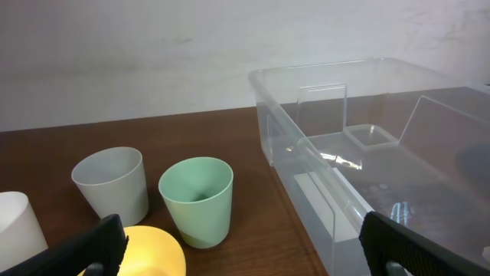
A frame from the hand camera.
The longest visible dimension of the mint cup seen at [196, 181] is 102 mm.
